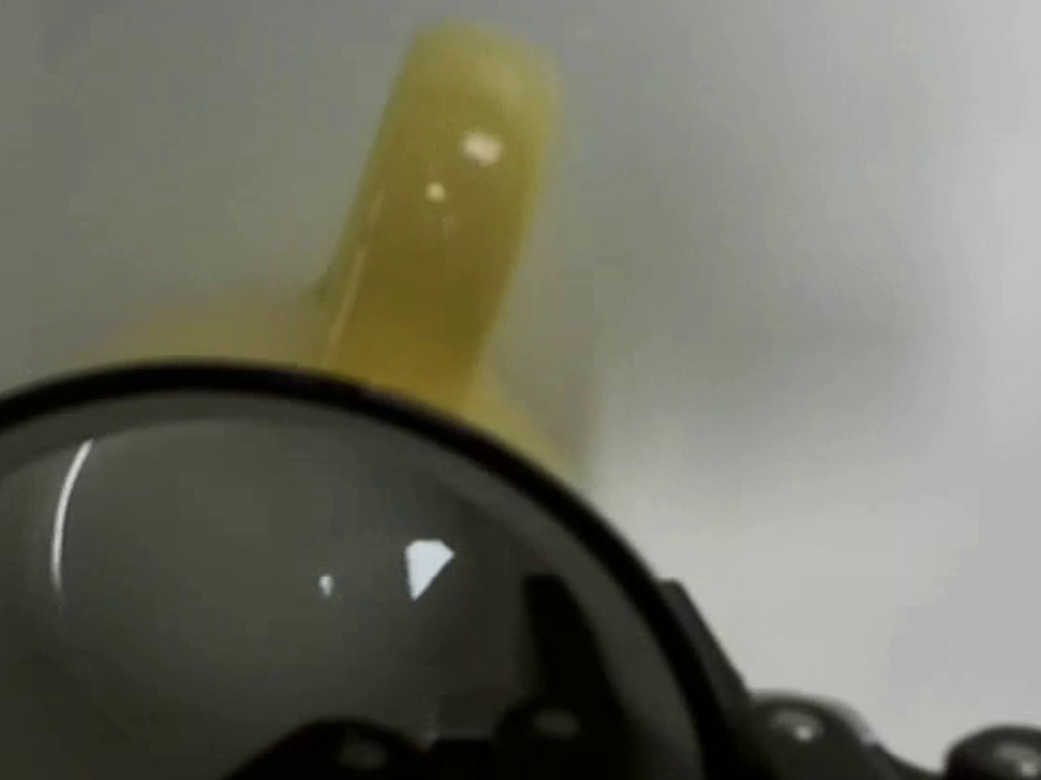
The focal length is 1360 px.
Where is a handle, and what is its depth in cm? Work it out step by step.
Location: (435, 231)
Edge pixels: (361, 185), (521, 240)
Size in the image = sqrt((521 - 361)^2 + (240 - 185)^2) = 169 px
Actual size: about 2.2 cm
Depth = focal length * actual size / size in the image = 1360 * 2.2 / 169 = 17.7 cm
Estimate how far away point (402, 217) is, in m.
0.17
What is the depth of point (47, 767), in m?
0.19
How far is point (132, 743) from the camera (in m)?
0.20
